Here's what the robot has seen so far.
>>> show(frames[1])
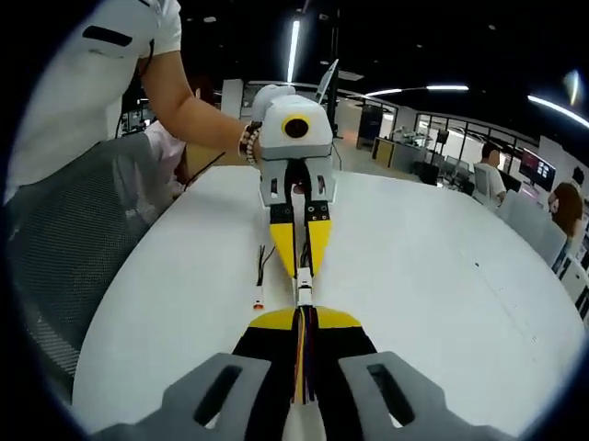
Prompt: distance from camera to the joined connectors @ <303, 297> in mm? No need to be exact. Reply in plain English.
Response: Roughly 136mm from the viewpoint.

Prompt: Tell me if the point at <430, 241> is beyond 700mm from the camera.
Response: nope

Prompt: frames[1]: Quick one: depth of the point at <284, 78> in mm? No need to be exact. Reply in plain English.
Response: Somewhere near 4704mm.

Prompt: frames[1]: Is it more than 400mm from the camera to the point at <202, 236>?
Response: nope

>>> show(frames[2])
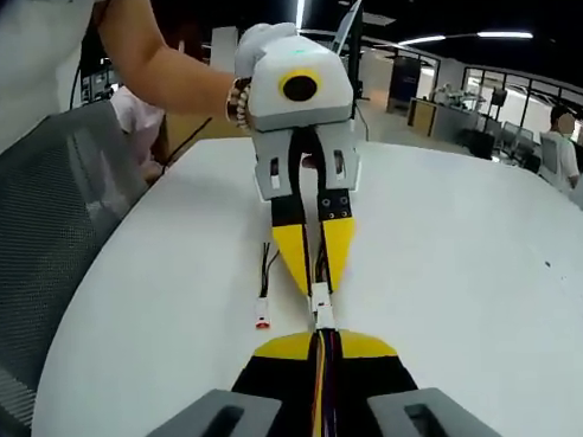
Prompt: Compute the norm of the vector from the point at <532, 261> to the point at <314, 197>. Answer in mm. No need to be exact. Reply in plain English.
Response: Around 330mm.

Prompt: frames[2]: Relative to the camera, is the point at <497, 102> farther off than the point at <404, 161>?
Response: yep

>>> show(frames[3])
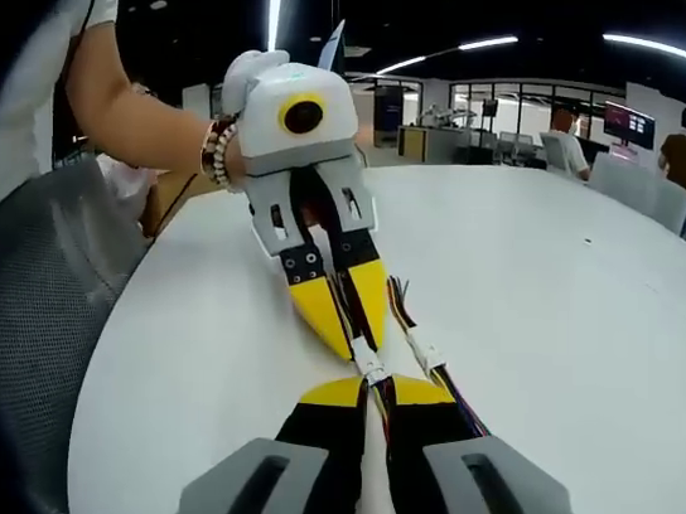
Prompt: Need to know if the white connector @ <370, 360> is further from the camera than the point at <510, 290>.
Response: nope

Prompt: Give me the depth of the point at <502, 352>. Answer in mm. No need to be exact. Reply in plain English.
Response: Approximately 137mm.

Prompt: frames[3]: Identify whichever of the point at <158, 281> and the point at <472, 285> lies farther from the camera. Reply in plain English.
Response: I think the point at <158, 281>.

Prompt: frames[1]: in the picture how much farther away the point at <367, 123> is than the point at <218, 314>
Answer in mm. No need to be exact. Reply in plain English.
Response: The point at <367, 123> sits 4938mm further back.

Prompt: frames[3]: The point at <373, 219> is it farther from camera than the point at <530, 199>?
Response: nope

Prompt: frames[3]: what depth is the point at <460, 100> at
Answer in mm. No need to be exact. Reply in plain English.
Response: 5101mm.

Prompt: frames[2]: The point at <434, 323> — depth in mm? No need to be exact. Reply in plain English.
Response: 166mm or so.

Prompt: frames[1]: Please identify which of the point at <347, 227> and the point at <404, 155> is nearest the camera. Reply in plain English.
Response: The point at <347, 227>, I think.

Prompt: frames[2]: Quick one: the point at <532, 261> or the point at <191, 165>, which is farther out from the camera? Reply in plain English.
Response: Farther: the point at <191, 165>

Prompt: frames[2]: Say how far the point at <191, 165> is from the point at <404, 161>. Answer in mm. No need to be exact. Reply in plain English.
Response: The distance is about 444mm.

